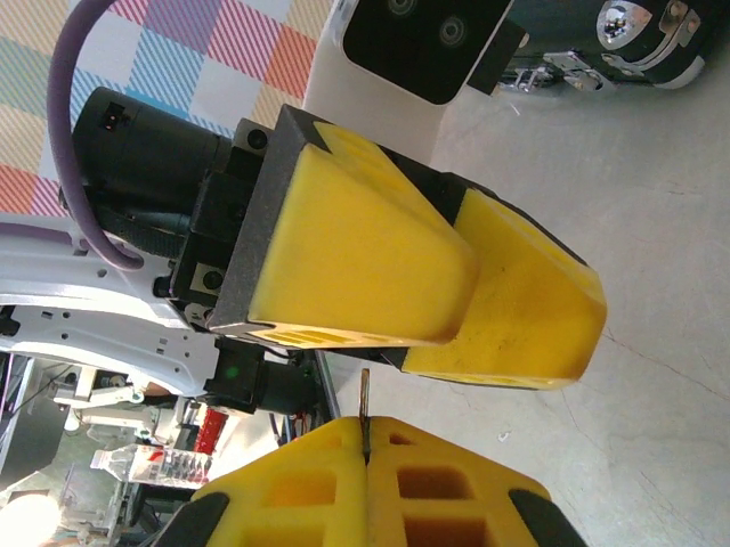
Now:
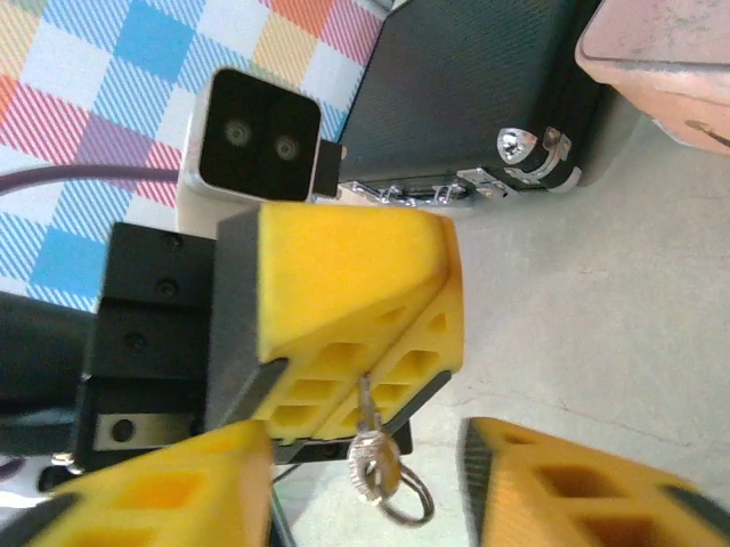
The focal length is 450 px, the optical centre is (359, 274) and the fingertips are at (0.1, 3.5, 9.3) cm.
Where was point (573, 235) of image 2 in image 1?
[673, 144]
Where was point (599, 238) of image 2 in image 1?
[704, 153]
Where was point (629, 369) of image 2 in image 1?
[694, 311]
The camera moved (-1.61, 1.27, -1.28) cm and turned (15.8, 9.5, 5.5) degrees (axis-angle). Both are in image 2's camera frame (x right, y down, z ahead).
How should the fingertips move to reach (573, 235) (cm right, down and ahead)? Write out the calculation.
In image 1: (673, 144)
Lens distortion: small
With the camera's turn undone = (673, 144) rotated by (-15.8, -9.5, -5.5) degrees = (556, 255)
Disparity in y = 255 − 235 = 20 px
Pixels from centre = 255 − 274 = -19 px
Depth = (focal length × move down − pixels from centre × move ahead) / disparity = (450 × 1.27 − (-19) × (-1.28)) / 20 = (571.5 − 24.32) / 20 = 547.18 / 20 = 27.4 cm
Right of the camera = (x − centre x) × depth / focal length = (573 − 359) × 27.4 / 450 = 13.0 cm
Down from the camera = (y − centre y) × depth / focal length = (235 − 274) × 27.4 / 450 = -2.4 cm
Offset = (right, down, depth) − fingertips = (13.0, -2.4, 27.4) − (0.1, 3.5, 9.3) = (12.9, -5.9, 18.1) cm
If I closed now, would that point be between the fingertips? no
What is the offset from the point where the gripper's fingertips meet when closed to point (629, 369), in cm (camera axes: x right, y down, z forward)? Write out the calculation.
In image 1: (694, 311)
Lens distortion: small
With the camera's turn undone = (694, 311) rotated by (-15.8, -9.5, -5.5) degrees = (610, 403)
Disparity in y = 403 − 369 = 34 px
Pixels from centre = 403 − 274 = 129 px
Depth = (focal length × move down − pixels from centre × move ahead) / disparity = (450 × 1.27 − 129 × (-1.28)) / 34 = (571.5 − (-165.12)) / 34 = 736.62 / 34 = 21.7 cm
Right of the camera ≈ 13.2 cm
Down from the camera ≈ 4.6 cm
Offset = (right, down, depth) − fingertips = (13.2, 4.6, 21.7) − (0.1, 3.5, 9.3) = (13.1, 1.1, 12.4) cm
If I closed now, would that point be between the fingertips? no
